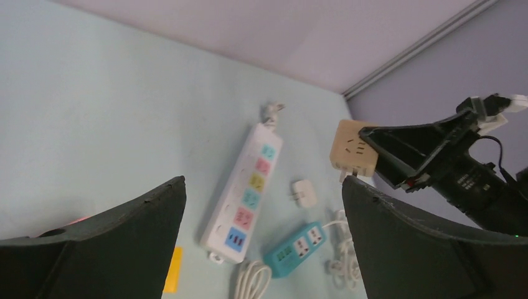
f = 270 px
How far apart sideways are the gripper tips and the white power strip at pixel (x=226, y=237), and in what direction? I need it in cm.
6.6 cm left.

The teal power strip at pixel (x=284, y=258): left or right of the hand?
Right.

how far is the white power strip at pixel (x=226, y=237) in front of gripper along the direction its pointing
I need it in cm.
10.0 cm.

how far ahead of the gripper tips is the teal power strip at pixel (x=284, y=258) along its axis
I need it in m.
0.090 m.

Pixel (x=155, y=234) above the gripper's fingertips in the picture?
No.

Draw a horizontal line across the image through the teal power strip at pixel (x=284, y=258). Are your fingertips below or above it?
Above.

